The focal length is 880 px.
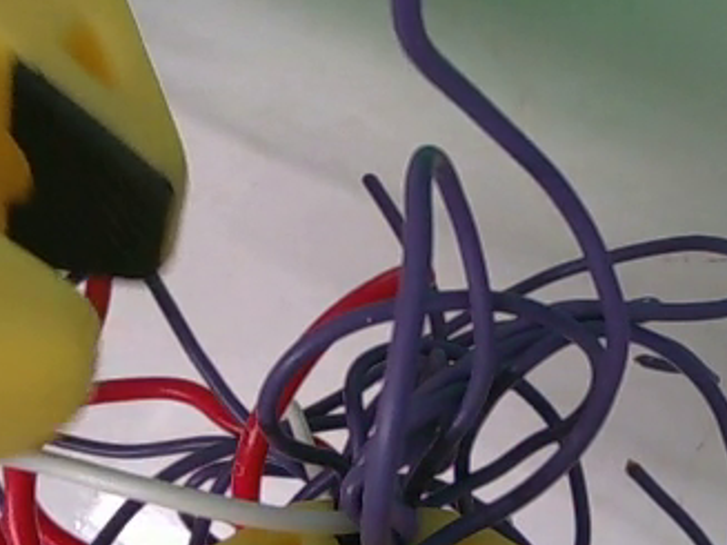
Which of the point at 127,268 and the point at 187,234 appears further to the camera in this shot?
the point at 187,234

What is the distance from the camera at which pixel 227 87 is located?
0.813 feet

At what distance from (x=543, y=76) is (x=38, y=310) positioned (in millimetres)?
183

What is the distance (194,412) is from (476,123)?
0.352 feet

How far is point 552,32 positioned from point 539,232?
52mm

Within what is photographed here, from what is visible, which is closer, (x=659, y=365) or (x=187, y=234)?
(x=659, y=365)

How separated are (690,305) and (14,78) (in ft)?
0.54

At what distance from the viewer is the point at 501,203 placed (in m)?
0.22

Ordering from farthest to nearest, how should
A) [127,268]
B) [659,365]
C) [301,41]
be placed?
[301,41], [659,365], [127,268]

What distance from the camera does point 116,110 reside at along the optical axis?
71 millimetres

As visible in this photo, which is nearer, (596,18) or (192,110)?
(596,18)

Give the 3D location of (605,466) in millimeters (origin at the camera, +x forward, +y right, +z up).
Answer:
(202, 56, -45)

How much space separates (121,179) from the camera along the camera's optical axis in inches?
2.84

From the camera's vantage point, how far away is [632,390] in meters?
0.20

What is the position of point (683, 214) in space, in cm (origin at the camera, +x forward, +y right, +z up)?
(20.4, 7.5, 1.4)

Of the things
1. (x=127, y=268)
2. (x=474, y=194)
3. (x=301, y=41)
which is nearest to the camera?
(x=127, y=268)

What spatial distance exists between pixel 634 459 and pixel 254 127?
0.432 ft

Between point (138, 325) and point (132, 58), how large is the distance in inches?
7.05

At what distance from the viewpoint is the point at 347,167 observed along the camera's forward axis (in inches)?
9.17

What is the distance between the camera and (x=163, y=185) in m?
0.07

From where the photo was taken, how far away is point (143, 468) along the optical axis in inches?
9.37

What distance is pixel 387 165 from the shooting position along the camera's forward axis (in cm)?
22.9

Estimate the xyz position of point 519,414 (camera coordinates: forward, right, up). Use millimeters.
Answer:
(210, 37, -34)
